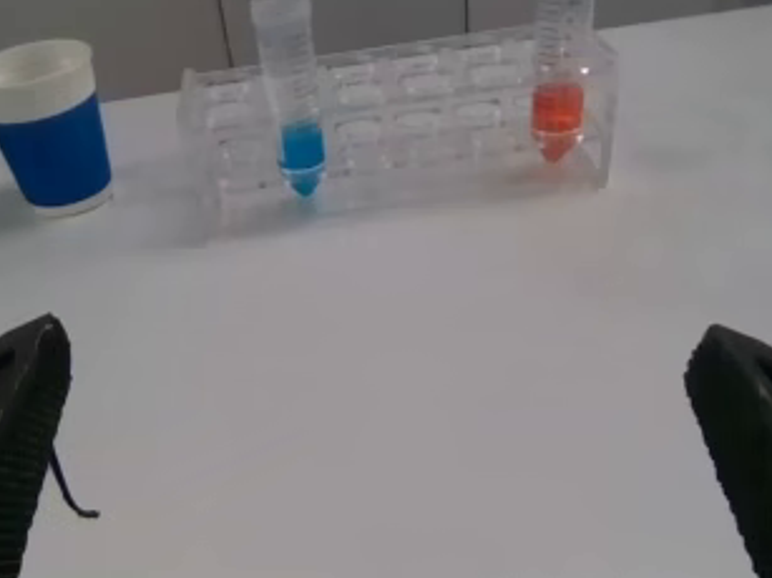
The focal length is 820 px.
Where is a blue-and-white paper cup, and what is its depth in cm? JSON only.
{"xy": [28, 86], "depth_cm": 46.3}
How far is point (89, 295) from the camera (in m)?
0.45
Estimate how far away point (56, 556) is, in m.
0.32
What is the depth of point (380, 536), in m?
0.30
